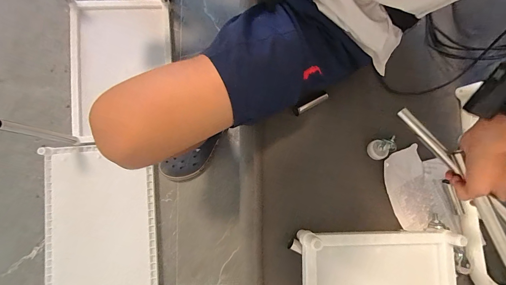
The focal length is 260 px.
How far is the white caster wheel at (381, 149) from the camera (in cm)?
54.0
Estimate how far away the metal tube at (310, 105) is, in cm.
51.3
